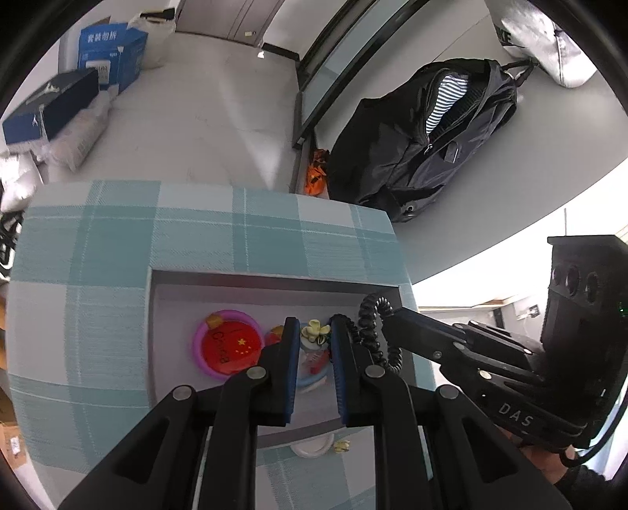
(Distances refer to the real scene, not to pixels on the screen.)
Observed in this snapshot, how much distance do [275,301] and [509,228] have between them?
1.295 ft

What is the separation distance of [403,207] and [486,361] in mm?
355

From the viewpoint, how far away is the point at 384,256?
294mm

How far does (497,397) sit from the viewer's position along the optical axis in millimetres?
70

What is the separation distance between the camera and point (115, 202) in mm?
151

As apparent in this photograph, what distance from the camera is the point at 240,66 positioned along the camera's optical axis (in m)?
1.119

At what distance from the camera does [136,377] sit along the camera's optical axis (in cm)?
12.1

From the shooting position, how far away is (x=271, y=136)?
0.947 metres

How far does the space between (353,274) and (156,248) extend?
0.630 feet

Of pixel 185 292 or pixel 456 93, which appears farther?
pixel 456 93

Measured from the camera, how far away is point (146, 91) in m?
0.686

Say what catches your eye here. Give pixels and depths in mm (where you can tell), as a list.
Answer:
- open tray [275, 281]: 145 mm
- checked tabletop [118, 235]: 146 mm
- purple ring [230, 345]

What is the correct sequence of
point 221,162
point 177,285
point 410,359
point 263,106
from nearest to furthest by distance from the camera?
point 177,285, point 410,359, point 221,162, point 263,106

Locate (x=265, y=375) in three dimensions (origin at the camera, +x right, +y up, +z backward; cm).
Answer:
(-1.7, -3.7, -7.6)

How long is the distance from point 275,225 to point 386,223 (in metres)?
0.170

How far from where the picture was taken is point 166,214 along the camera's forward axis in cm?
17.5

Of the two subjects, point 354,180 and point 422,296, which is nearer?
point 354,180

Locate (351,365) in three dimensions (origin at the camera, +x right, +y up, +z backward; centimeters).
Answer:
(1.4, -3.6, -8.2)
